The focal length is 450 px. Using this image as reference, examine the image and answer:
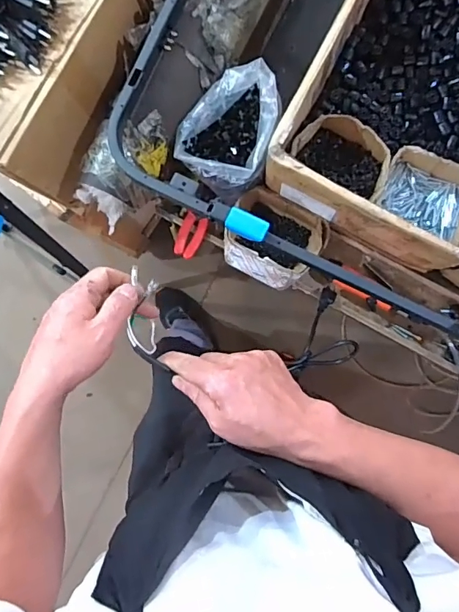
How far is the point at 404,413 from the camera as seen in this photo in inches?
52.49

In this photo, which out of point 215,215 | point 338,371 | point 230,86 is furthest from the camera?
point 338,371

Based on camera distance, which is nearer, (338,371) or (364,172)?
(364,172)

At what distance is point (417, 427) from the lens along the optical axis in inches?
51.76

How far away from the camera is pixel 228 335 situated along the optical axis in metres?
1.528

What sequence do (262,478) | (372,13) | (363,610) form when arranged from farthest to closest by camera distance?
1. (372,13)
2. (262,478)
3. (363,610)

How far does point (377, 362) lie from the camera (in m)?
1.500

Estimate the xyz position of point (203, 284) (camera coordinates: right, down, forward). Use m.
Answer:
(-0.089, -0.074, 1.532)

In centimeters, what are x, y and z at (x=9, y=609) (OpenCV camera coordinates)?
(-17.3, 23.8, 35.3)

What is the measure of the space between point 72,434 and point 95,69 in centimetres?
120.3

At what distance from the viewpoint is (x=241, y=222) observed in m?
0.583

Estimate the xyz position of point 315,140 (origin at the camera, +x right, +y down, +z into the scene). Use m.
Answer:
(0.154, -0.296, 0.806)

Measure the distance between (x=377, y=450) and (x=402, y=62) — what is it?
2.315ft

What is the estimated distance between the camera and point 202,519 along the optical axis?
35.9 centimetres

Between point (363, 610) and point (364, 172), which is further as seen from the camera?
point (364, 172)

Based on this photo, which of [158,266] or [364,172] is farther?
[158,266]

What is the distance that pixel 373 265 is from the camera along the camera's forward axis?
85.5 centimetres

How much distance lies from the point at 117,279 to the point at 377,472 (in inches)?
12.57

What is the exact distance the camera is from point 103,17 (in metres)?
0.639

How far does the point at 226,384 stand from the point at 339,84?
631mm

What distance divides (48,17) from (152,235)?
82.7cm

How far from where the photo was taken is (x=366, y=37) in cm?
78.6

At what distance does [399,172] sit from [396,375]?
2.819ft
